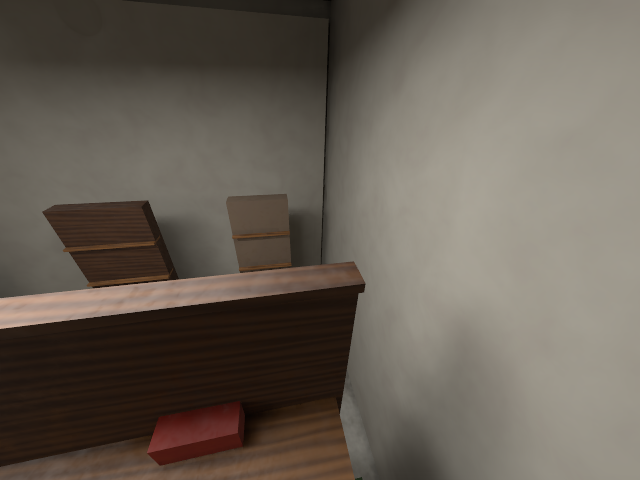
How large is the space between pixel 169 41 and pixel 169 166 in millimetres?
1049

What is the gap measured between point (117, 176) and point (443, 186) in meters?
2.95

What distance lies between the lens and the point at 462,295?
2.809ft

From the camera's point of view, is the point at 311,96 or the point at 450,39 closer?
the point at 450,39

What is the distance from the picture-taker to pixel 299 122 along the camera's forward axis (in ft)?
7.94

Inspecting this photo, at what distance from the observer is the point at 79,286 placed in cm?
290.3

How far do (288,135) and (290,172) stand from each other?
1.286ft

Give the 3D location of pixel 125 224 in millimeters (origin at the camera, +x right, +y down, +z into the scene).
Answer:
(-1677, -134, 2004)

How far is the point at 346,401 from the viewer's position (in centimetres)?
236.1

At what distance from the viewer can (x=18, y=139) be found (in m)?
2.05

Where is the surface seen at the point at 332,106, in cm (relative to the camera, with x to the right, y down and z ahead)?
(12.5, -133.7, 232.7)

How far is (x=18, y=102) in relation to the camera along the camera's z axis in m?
1.93

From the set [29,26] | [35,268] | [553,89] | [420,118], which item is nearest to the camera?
[553,89]

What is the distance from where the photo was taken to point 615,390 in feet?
1.56

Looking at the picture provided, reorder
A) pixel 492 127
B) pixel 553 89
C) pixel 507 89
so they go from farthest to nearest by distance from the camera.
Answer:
pixel 492 127, pixel 507 89, pixel 553 89

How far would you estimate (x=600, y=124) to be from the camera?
18.25 inches

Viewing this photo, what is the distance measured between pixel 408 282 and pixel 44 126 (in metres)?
3.24

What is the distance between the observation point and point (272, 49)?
2072mm

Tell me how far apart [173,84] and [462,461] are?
3150 mm

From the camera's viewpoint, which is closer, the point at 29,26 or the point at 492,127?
the point at 492,127

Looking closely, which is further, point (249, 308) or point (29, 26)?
point (29, 26)

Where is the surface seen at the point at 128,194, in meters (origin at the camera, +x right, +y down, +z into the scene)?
(-2.028, -0.482, 2.461)

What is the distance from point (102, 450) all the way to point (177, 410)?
28.4 centimetres
